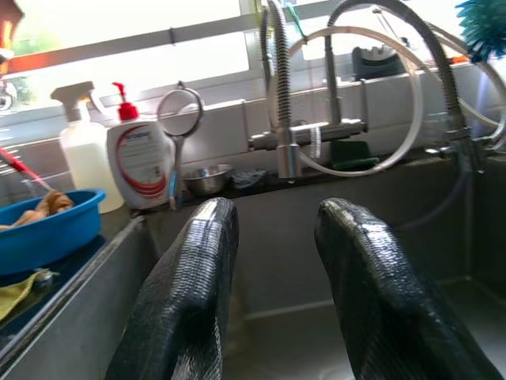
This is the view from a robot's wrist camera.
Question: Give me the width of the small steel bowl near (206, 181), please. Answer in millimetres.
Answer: Best guess: 69 millimetres.

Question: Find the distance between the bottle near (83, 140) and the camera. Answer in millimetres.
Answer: Depth: 480 millimetres.

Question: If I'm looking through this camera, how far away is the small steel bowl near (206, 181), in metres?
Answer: The camera is 0.483 metres from the small steel bowl near (206, 181).

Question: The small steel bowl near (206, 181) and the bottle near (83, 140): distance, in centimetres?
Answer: Roughly 20.0 centimetres in a straight line.

